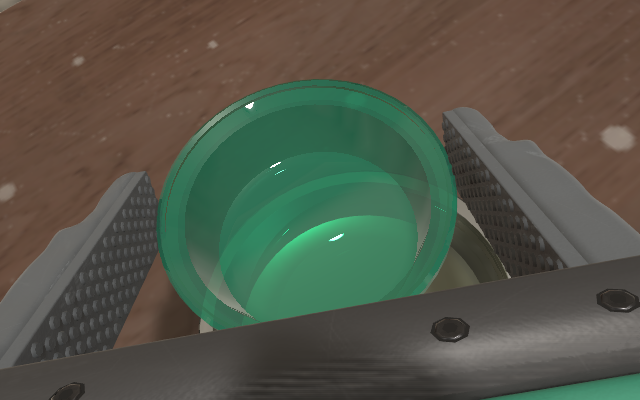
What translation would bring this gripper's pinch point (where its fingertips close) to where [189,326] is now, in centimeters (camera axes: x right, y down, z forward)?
(-5.3, 6.8, 6.6)

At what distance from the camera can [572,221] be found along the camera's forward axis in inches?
4.04

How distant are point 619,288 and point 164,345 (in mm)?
61

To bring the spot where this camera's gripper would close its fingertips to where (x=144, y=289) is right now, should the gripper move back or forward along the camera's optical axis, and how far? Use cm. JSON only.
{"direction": "forward", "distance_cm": 7.9}

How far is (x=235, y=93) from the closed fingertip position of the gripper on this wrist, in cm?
14.8

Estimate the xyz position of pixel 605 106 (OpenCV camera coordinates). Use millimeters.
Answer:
(145, -47, 275)

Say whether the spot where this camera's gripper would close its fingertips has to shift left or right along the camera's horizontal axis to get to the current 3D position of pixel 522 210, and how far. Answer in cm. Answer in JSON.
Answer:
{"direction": "right", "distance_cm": 4.9}

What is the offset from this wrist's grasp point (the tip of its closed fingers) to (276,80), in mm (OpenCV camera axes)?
(-18, -61, 131)

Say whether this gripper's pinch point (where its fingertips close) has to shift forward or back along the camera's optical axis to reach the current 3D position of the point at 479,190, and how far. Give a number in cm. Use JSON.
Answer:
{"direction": "back", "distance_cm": 4.1}

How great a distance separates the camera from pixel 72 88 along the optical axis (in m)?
0.339

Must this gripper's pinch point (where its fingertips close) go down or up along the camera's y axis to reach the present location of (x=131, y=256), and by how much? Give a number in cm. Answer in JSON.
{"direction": "down", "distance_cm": 2.6}

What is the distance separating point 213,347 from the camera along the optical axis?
7.4 centimetres

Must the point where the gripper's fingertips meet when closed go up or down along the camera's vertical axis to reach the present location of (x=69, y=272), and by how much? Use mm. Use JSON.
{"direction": "down", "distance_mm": 26}

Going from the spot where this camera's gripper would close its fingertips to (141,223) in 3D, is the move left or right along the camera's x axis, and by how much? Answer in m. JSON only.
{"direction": "left", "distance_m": 0.049}

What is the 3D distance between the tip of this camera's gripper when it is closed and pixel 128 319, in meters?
0.129

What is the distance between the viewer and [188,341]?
0.250ft

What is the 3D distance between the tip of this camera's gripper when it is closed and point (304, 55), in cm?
15.8

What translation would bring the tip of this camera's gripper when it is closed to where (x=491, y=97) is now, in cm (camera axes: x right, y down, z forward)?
(9.8, -4.5, 10.3)

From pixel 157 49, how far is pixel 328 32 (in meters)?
0.110

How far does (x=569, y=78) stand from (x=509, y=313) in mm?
256
